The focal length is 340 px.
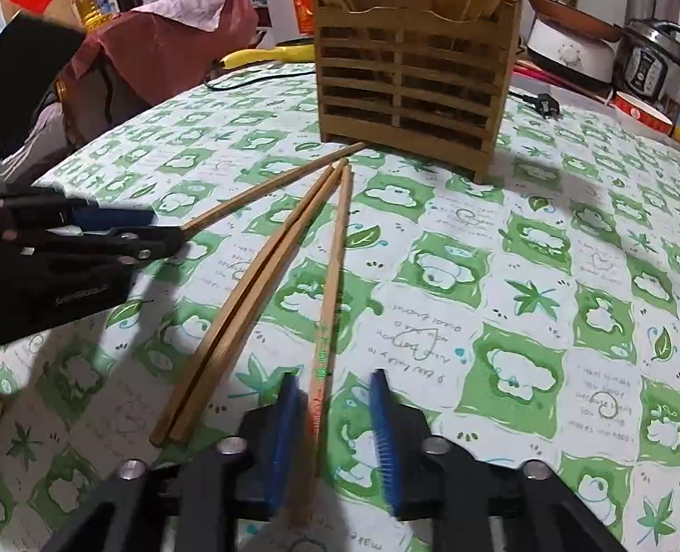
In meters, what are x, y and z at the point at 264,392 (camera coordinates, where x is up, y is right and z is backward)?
(-0.045, -0.029, -0.122)

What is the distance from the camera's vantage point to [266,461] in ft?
0.235

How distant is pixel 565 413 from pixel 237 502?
4.93 inches

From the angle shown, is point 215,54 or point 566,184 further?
point 215,54

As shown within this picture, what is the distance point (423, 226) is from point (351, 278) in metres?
0.057

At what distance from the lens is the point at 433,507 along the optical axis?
0.197ft

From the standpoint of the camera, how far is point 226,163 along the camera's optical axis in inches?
9.97

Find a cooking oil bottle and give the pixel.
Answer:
(95, 1)

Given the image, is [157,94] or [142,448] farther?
[157,94]

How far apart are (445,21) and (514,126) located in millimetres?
187

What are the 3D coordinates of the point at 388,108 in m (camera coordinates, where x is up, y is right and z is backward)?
(0.123, 0.036, -0.224)

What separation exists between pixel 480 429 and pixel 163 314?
0.152 metres

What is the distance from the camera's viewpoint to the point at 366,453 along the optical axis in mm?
105

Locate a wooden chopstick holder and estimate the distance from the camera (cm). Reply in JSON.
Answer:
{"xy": [414, 68], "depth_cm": 19.3}

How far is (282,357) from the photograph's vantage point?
5.23 inches

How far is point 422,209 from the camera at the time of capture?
0.198 metres

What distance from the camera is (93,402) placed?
4.55 inches

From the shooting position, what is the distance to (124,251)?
0.123 meters
